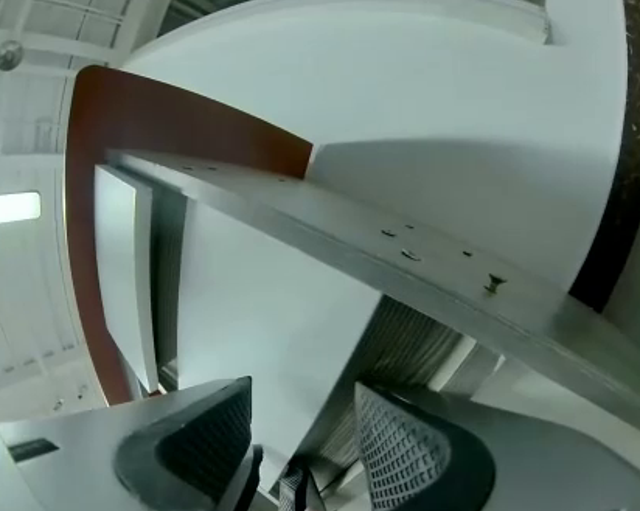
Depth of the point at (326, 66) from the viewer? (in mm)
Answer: The depth is 448 mm.
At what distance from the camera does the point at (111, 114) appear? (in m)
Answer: It's 0.166 m away.
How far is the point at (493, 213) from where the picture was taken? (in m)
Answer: Roughly 0.375 m.
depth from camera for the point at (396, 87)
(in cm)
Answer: 39.9 cm from the camera.
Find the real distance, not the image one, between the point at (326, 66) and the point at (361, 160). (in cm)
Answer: Around 23.8 cm, point to point.
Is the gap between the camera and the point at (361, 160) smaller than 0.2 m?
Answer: Nope.
